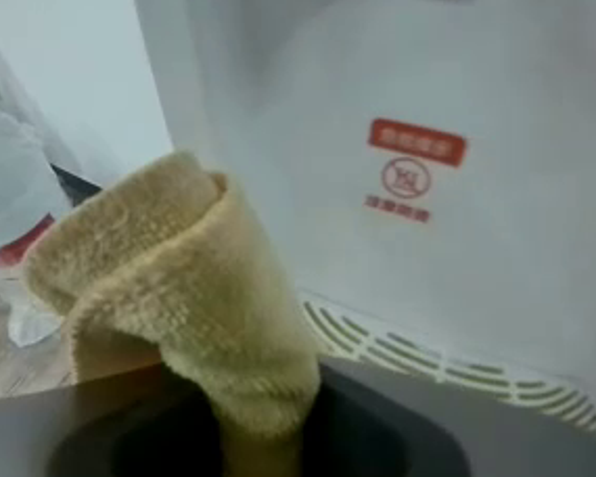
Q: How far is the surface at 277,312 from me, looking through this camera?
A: About 0.083 meters
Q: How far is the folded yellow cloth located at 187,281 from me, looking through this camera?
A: About 0.068 meters
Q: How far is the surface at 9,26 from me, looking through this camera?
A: About 0.534 meters
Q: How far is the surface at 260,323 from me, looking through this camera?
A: About 0.079 meters
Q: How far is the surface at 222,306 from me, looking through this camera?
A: About 0.073 meters
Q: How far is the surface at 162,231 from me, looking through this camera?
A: About 0.071 meters
